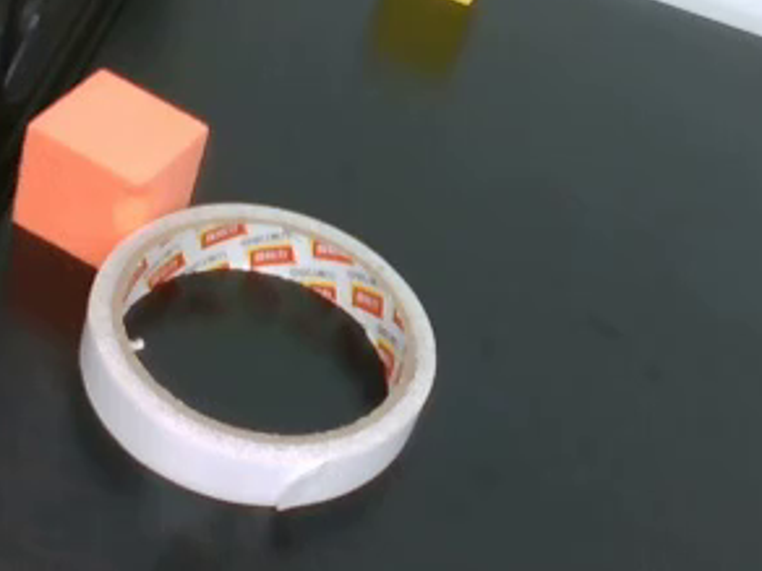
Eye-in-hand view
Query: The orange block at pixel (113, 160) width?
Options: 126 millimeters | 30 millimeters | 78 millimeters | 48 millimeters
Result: 48 millimeters
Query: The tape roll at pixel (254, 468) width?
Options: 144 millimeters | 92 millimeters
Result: 92 millimeters
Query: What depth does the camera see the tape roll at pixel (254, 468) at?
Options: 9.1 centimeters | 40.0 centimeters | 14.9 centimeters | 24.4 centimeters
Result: 40.0 centimeters
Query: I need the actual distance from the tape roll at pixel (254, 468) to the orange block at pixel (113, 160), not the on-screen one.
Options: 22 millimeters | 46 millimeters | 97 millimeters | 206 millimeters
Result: 97 millimeters
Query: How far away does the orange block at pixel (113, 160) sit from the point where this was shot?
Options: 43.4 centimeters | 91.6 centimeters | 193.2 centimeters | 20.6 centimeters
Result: 43.4 centimeters
